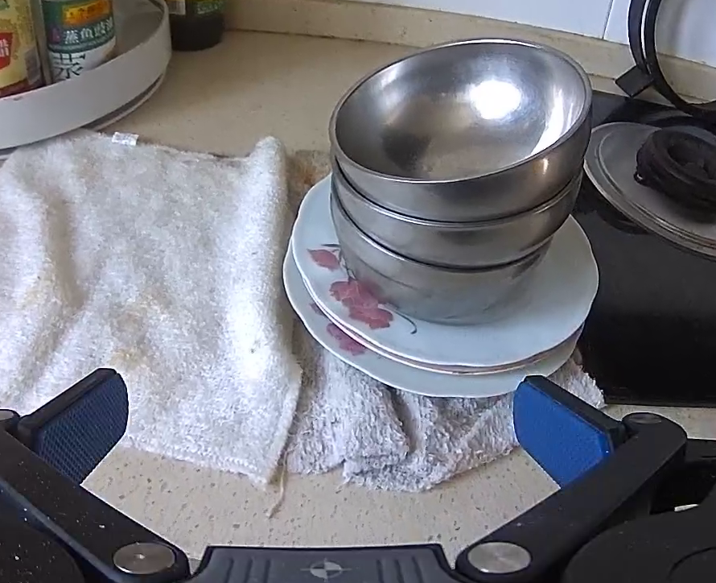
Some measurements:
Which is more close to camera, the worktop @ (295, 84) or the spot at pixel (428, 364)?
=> spot at pixel (428, 364)
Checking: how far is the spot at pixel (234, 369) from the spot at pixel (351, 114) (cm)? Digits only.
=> 14.4
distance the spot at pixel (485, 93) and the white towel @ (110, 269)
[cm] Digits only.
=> 23.1
